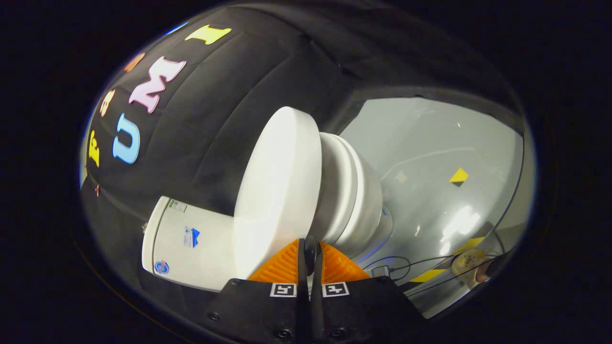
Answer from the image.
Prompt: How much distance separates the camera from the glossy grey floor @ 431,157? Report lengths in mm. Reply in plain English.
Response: 307 millimeters.

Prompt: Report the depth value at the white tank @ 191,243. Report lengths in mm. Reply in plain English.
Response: 271 millimeters or so.

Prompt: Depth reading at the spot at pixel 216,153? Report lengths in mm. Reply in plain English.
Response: 645 millimeters or so.

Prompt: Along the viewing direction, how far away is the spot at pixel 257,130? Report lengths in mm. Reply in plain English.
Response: The camera is 653 millimeters from the spot at pixel 257,130.

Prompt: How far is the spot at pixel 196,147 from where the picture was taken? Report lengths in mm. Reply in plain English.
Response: 585 millimeters from the camera.

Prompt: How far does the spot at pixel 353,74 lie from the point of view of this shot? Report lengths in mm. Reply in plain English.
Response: Its depth is about 591 millimeters.

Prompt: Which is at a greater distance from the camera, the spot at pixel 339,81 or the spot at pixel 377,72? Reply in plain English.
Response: I think the spot at pixel 339,81.

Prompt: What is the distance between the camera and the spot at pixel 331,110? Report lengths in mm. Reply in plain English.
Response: Depth: 714 millimeters.

